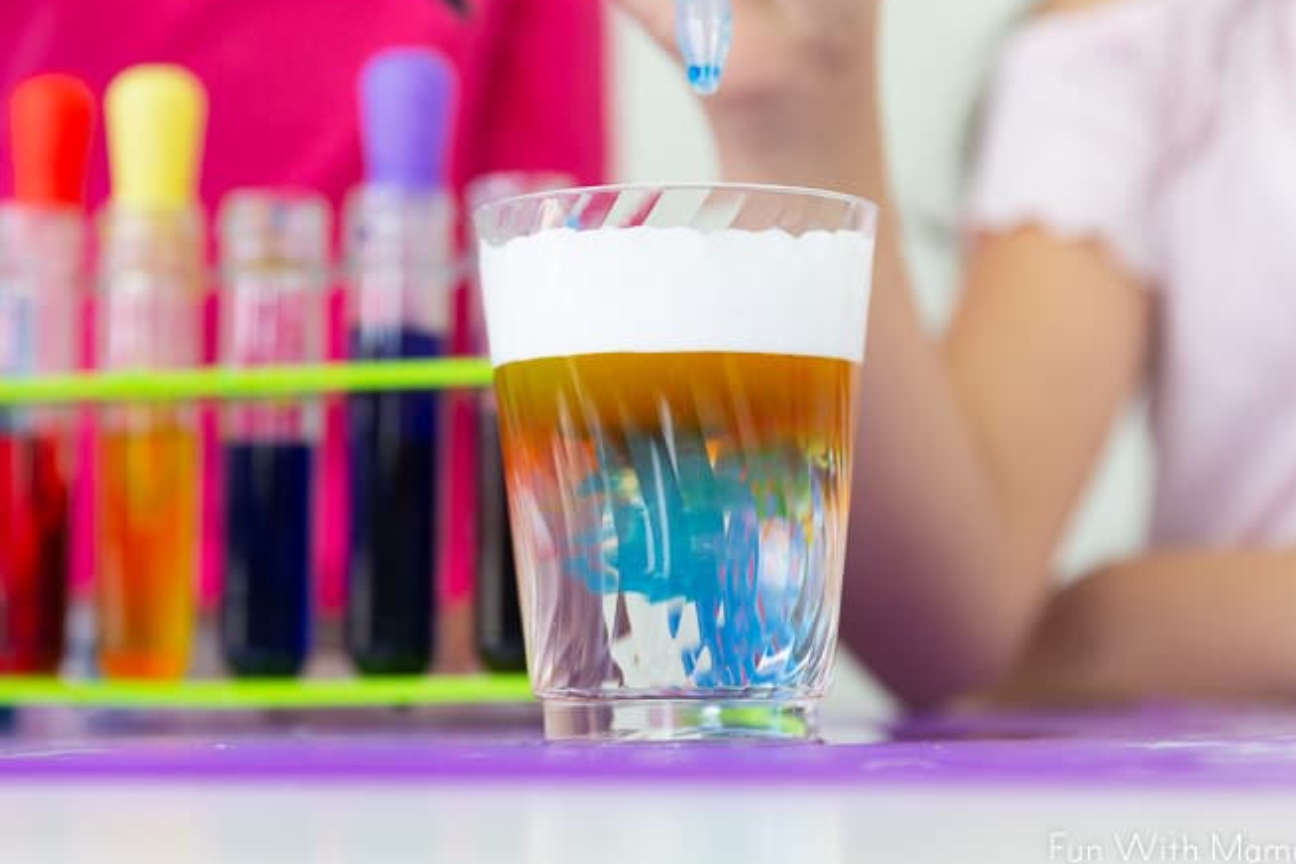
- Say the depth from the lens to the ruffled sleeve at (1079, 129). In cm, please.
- 81 cm
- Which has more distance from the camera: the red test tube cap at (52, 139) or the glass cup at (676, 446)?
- the red test tube cap
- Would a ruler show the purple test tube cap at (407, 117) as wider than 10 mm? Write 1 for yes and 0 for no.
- 1
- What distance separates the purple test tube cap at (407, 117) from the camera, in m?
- 0.58 m
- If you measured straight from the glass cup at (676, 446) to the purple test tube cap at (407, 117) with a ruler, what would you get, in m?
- 0.18 m
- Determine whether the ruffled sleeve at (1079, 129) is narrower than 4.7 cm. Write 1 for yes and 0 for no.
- 0
